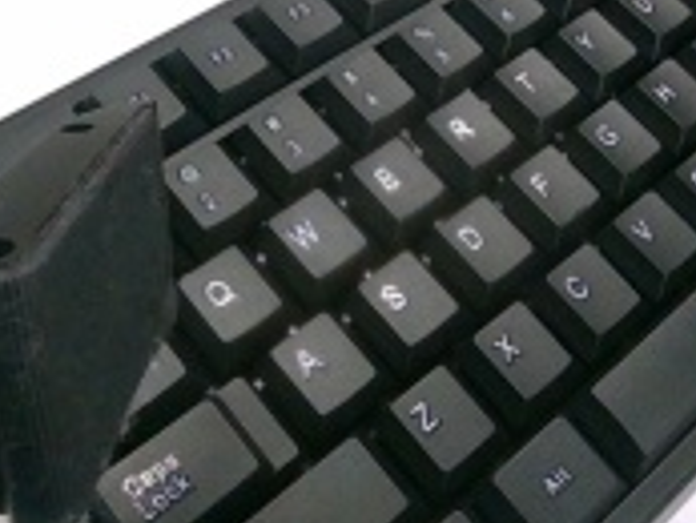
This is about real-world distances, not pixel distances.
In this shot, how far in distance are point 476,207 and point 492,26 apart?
0.145 feet

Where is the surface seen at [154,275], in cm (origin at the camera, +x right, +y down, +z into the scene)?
(-2.4, 0.2, 10.9)

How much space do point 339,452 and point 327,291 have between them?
0.028 m

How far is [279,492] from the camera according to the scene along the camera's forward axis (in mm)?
140

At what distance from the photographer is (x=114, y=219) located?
96 mm

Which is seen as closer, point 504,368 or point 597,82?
point 504,368

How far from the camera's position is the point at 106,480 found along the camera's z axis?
5.21 inches

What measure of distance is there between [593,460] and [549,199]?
0.048 meters

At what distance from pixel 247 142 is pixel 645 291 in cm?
7.8

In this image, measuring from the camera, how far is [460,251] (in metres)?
0.155

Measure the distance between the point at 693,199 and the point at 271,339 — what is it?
3.38 inches

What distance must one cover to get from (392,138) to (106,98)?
0.176 feet

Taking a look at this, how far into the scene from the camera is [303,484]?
0.135 meters

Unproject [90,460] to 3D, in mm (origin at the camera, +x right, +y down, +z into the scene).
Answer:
(-26, 20, 90)

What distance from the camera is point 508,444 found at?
0.146 meters

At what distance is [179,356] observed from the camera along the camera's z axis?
14.6 cm

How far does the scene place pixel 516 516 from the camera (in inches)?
5.41

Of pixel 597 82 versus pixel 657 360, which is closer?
pixel 657 360

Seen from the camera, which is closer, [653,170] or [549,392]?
[549,392]

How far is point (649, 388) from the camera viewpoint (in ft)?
0.489

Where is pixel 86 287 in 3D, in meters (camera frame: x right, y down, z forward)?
(-0.026, 0.003, 0.088)
